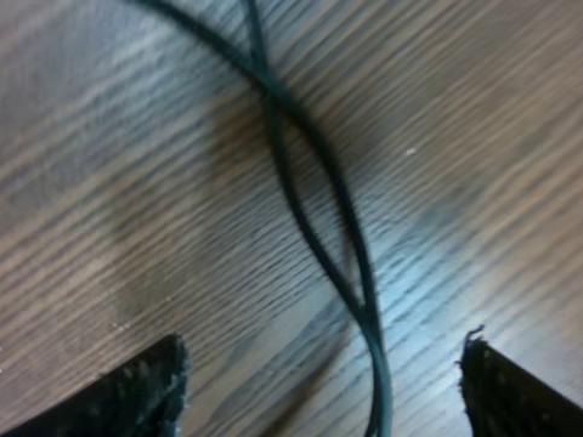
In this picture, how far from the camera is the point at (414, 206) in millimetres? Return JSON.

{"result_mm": 134}

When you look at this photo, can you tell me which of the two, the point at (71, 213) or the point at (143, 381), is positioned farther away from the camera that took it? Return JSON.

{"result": "point at (71, 213)"}

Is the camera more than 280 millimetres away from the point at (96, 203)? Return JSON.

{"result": false}

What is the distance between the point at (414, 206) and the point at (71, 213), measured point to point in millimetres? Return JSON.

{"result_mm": 110}

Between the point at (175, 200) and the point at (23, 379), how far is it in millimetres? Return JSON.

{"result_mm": 86}

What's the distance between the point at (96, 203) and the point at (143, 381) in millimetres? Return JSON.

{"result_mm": 68}

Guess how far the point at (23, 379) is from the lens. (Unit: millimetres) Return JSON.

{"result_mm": 146}

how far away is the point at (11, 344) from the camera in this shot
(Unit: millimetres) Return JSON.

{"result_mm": 141}

